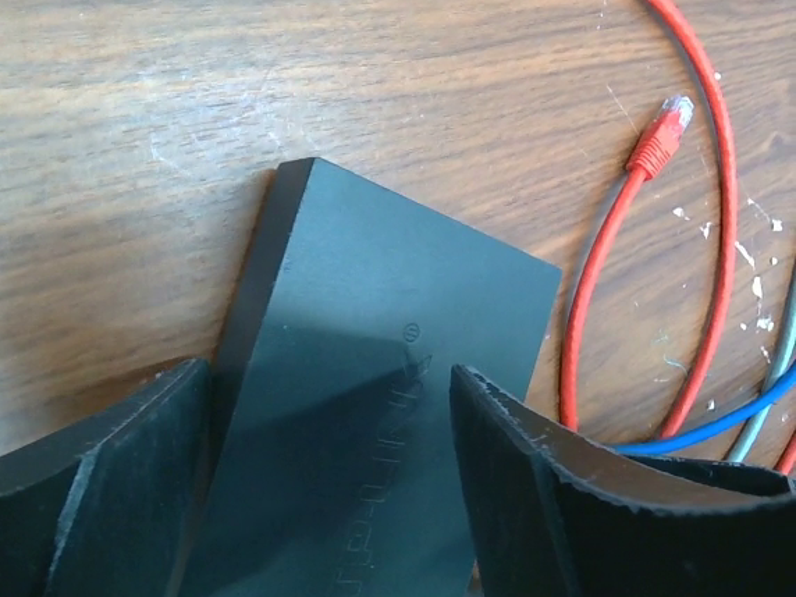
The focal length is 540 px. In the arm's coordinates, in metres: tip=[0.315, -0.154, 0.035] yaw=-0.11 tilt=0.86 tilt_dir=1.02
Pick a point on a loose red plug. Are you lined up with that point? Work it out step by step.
Loose red plug: at (657, 144)
Spot straight below the gripper: (329, 375)
Gap right in the image ≈ 0.154 m
Gap up in the image ≈ 0.077 m
Image right, in the arm's axes = (cos(yaw), sin(yaw)) = (cos(-0.11), sin(-0.11)) = (0.994, -0.110)
Image up, in the arm's axes = (-sin(yaw), cos(yaw)) = (0.110, 0.994)
Move = gap right * image right + gap up * image up = 0.154 * (0.994, -0.110) + 0.077 * (0.110, 0.994) = (0.162, 0.060) m
Goal = tip + move = (0.315, -0.154) + (0.162, 0.060) = (0.477, -0.094) m
Distance to move = sqrt(0.162^2 + 0.060^2) = 0.173 m
Lined up (within 0.02 m)? 0.173 >= 0.02, so no
